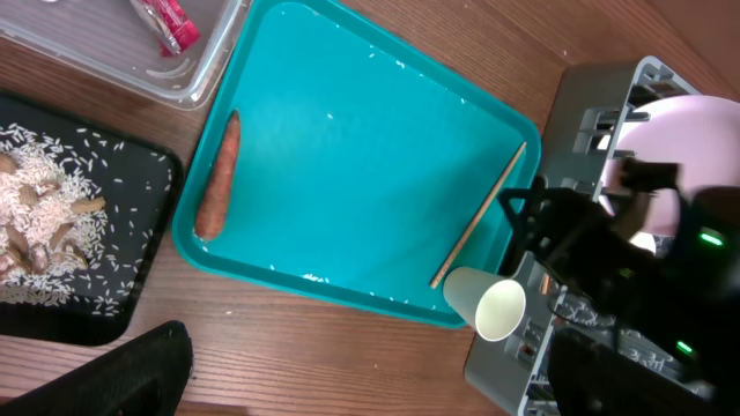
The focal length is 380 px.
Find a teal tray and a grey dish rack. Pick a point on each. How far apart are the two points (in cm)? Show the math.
Teal tray: at (382, 142), depth: about 44.0 cm
Grey dish rack: at (605, 90), depth: about 47.6 cm
Offset in the image plane: about 29.6 cm
Depth offset = 47.6 - 44.0 = 3.6 cm
Distance = sqrt(offset in the image plane^2 + depth offset^2) = sqrt(29.6^2 + 3.6^2) = 29.8 cm
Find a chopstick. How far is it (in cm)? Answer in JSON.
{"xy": [517, 155], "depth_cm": 52.0}
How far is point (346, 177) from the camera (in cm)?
42.9
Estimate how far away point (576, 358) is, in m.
0.08
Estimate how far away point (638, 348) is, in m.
0.66
